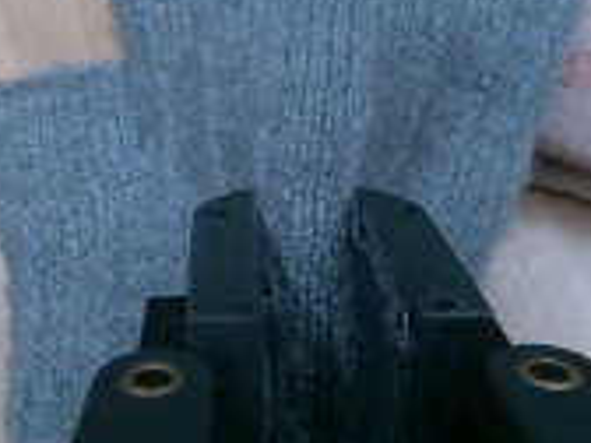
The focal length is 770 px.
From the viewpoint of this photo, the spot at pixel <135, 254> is 3.9 inches away.
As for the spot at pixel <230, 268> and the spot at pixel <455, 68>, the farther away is the spot at pixel <455, 68>.
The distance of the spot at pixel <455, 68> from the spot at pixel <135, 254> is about 1.9 inches.
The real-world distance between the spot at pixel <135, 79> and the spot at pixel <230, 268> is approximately 1.8 inches.
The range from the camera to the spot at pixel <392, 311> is 3.0 inches.
